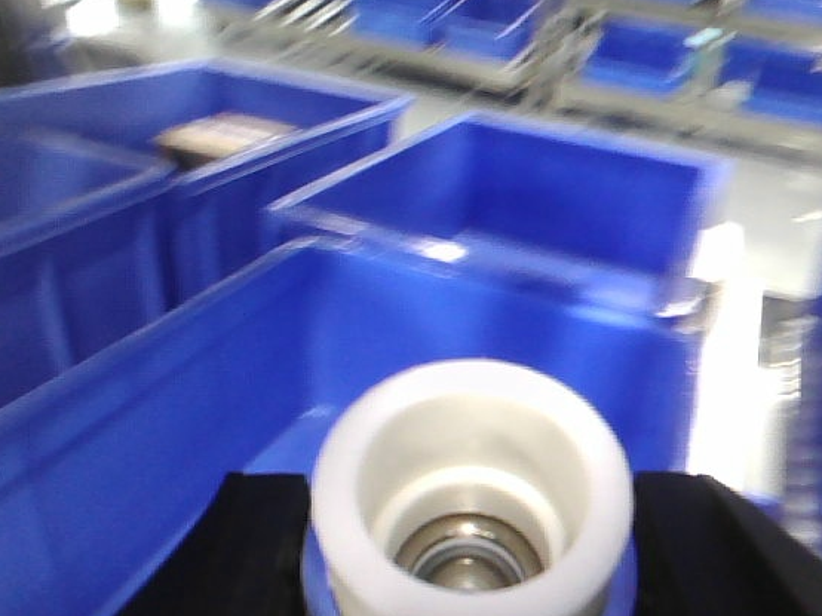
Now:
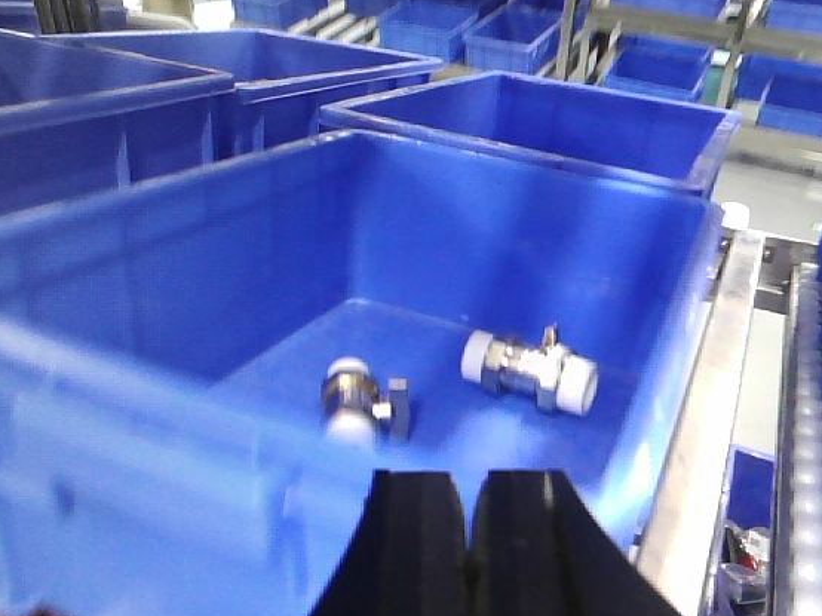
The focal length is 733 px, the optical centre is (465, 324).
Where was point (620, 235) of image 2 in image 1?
[593, 360]
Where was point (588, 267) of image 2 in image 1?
hidden
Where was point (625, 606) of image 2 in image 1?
on the gripper
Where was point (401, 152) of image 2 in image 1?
[356, 264]
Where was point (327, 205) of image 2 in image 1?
[277, 329]
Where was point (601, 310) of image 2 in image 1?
hidden
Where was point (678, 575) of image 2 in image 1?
out of view
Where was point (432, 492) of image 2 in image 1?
on the gripper
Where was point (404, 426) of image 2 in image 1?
hidden
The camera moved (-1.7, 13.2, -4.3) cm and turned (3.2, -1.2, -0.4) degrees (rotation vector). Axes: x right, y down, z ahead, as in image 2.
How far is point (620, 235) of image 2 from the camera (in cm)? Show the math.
Match in image 1: (593, 360)
Lens distortion: small
Without the rotation = (593, 360) rotated by (-3.2, 1.2, 0.4) degrees = (609, 402)
Shift in y = 402 - 235 = 167 px
Pixels from centre = 402 - 324 = 78 px
Depth = (focal length * move down - pixels from centre * move ahead) / shift = (733 * 13.2 - 78 * (-4.3)) / 167 = (9675.6 - (-335.4)) / 167 = 10011 / 167 = 59.9 cm
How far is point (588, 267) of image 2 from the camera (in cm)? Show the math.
Match in image 1: hidden, so can't triangulate
Estimated depth ~ 61.6 cm
